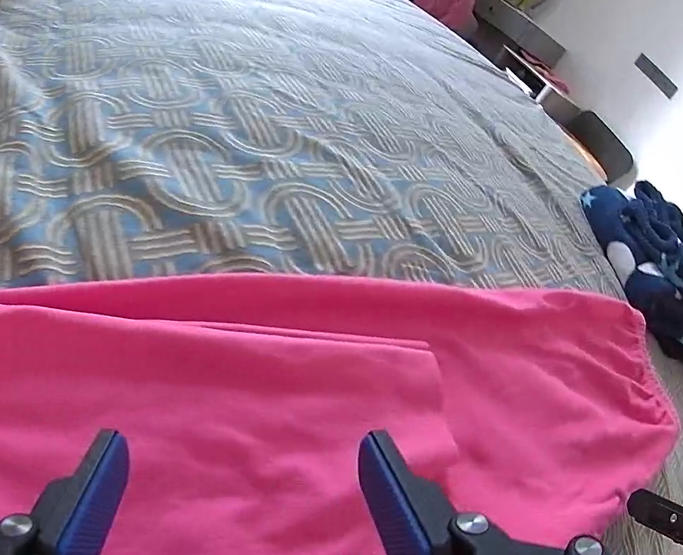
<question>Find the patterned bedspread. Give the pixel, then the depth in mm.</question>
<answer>[133, 152], 247 millimetres</answer>
